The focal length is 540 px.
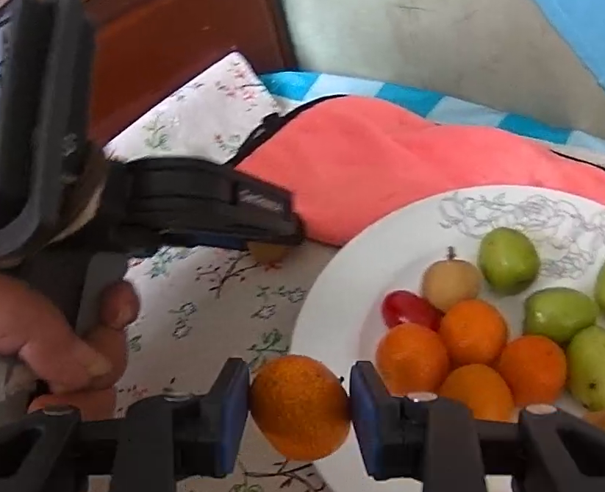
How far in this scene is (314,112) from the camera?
35.7cm

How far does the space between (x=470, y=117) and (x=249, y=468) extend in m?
0.302

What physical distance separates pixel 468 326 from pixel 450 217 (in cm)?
8.6

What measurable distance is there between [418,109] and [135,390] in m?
0.294

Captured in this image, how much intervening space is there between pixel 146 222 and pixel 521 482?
15.1 centimetres

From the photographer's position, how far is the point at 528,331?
0.223 metres

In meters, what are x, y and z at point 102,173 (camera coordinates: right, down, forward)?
(-0.062, -0.022, 0.160)

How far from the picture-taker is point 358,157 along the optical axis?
32.8cm

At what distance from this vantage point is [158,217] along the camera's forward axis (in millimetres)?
189

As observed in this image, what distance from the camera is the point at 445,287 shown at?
0.243 metres

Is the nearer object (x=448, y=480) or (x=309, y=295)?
(x=448, y=480)

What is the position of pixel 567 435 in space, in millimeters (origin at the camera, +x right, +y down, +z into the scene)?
(44, 31, 79)

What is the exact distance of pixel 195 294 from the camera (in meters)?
0.311

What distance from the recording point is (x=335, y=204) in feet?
1.029

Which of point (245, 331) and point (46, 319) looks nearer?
point (46, 319)

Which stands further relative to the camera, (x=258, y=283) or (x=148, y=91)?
(x=148, y=91)

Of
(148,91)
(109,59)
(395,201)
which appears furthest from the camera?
(148,91)

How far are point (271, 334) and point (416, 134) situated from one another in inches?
6.25

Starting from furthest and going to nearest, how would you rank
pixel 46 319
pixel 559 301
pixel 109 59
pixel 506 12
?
pixel 109 59, pixel 506 12, pixel 559 301, pixel 46 319

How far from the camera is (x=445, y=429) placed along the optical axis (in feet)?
0.279

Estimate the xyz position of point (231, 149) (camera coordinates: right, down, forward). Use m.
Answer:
(-0.056, -0.076, 0.427)

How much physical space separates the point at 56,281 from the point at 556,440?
165 mm

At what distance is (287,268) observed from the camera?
314 millimetres
